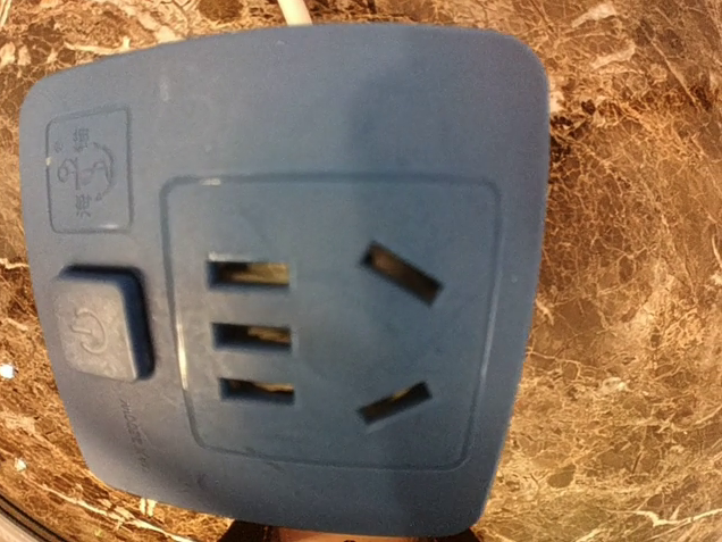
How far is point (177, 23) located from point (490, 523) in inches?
10.30

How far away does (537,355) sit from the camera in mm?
138

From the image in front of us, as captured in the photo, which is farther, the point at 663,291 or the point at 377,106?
the point at 663,291

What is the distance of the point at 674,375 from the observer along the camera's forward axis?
0.141 m

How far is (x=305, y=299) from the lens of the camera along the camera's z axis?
0.036 m

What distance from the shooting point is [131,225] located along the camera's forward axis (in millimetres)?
35

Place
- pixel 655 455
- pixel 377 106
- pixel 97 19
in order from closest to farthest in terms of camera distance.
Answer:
pixel 377 106, pixel 97 19, pixel 655 455

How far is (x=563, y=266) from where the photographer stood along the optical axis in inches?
5.02

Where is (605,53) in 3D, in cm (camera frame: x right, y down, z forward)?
(8.7, -7.6, 10.4)

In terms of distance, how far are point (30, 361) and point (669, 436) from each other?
0.343 m

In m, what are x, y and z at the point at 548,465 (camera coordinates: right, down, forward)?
(0.090, 0.092, 0.155)

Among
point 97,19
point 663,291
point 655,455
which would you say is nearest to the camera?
point 97,19

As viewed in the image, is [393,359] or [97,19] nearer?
[393,359]

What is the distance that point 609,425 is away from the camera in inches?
5.87

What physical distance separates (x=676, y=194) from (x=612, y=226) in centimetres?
3.6

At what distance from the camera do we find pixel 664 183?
117 mm

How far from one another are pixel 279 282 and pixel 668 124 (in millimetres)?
156

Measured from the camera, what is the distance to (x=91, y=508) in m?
0.181

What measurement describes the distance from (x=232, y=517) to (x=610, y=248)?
14.3 centimetres

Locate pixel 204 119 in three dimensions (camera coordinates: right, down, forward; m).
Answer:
(-0.014, -0.014, 0.032)

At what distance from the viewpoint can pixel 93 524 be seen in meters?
0.187
